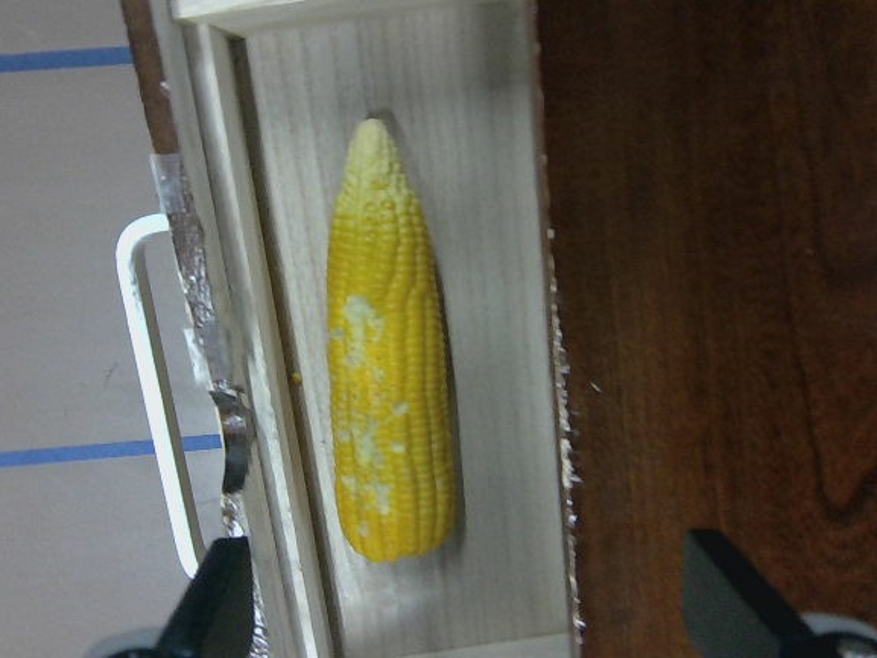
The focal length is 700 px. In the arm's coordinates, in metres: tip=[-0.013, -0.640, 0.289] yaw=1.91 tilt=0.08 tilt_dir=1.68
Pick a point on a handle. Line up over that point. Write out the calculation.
Handle: pixel (131, 248)
Spot straight below the gripper: (415, 394)
Gap right in the picture ~ -0.113 m
Gap up in the picture ~ 0.062 m
Picture right, in the arm's axes = (cos(yaw), sin(yaw)) = (cos(1.91), sin(1.91)) = (-0.333, 0.943)
Picture up, in the arm's axes = (-sin(yaw), cos(yaw)) = (-0.943, -0.333)
Move = gap right * picture right + gap up * picture up = -0.113 * (-0.333, 0.943) + 0.062 * (-0.943, -0.333) = (-0.021, -0.127) m
Target = tip + move = (-0.013, -0.640) + (-0.021, -0.127) = (-0.034, -0.767) m
Distance to move = sqrt((-0.021)**2 + (-0.127)**2) = 0.129 m
Lined up before the move (within 0.02 m)? 0.129 >= 0.02, so no
